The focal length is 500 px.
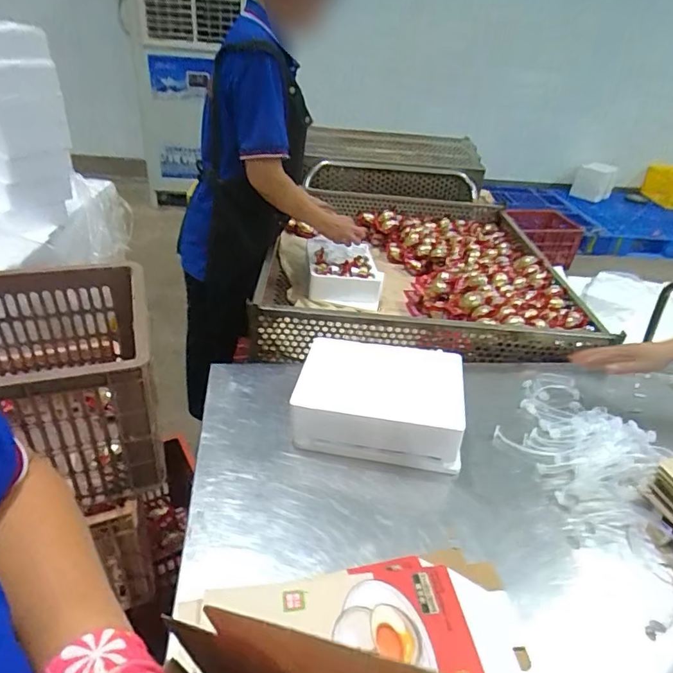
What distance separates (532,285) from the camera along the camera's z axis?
1313mm

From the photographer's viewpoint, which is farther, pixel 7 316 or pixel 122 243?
pixel 122 243

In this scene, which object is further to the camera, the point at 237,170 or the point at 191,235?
the point at 191,235

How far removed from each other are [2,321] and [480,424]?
2.676 ft

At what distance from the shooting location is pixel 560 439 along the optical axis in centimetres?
82.8

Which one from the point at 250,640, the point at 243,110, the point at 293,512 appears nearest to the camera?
the point at 250,640

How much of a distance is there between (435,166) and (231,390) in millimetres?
1524

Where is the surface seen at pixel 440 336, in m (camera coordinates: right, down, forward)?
(0.220, 0.001, 1.058)

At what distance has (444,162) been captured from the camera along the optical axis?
2.093 meters

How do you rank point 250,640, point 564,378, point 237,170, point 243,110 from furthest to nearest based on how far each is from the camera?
point 237,170, point 243,110, point 564,378, point 250,640

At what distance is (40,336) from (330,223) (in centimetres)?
77.0

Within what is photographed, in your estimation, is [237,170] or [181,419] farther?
[181,419]

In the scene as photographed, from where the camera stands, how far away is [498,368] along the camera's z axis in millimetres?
1063

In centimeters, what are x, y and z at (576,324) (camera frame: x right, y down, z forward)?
(55.2, -2.7, 114.9)

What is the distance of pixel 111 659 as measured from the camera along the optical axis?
242 millimetres

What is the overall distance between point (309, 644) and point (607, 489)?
67.7 centimetres

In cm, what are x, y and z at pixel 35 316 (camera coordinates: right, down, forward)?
(-49.4, -3.3, 82.2)

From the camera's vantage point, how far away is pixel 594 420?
835mm

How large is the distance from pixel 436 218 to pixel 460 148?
0.415m

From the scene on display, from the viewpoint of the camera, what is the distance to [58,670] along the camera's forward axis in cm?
23.6

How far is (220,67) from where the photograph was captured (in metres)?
1.052

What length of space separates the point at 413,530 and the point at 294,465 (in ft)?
0.656

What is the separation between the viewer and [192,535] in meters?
0.661
